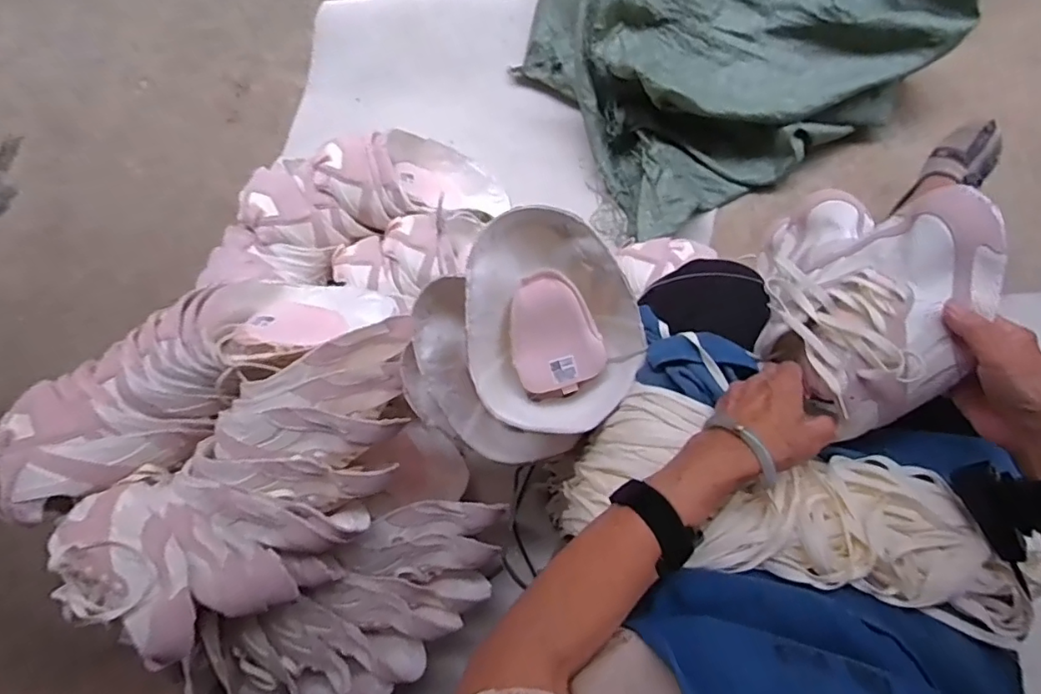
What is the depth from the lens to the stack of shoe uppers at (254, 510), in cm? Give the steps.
Edge pixels: (53, 595), (404, 344)
Actual size across the view ≈ 49.5 cm
Size in the image = √((404 - 53)² + (595 - 344)²) = 432 px
Focal length ≈ 550 px
Depth = focal length · actual size / size in the image = 550 · 49.5 / 432 = 63.0 cm
